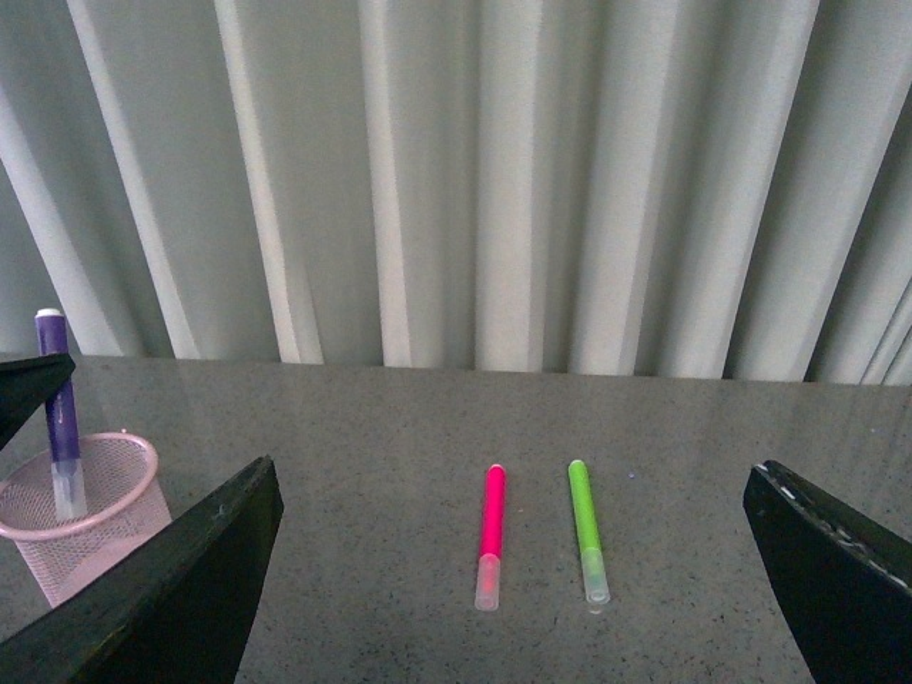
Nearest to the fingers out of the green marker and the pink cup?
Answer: Weighing the green marker against the pink cup, the one closer to the hand is the pink cup.
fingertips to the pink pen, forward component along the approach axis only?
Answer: The pink pen lies ahead of the gripper tips, along the gripper axis, by 0.221 m.
